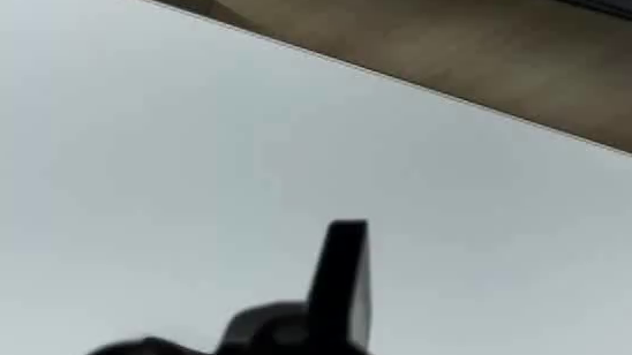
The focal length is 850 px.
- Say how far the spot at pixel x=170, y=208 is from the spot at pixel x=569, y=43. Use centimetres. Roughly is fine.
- 92 cm
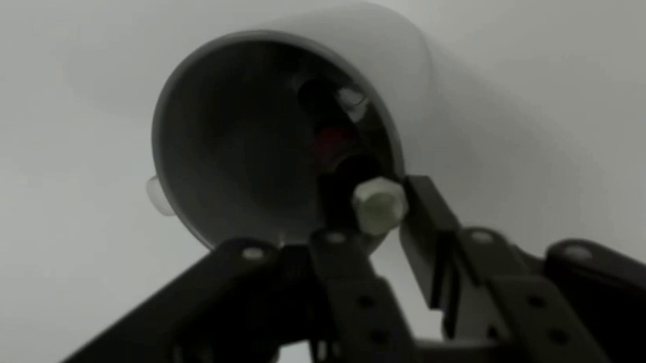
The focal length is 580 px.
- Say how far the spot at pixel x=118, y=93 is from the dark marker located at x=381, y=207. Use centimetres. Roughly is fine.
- 24 cm
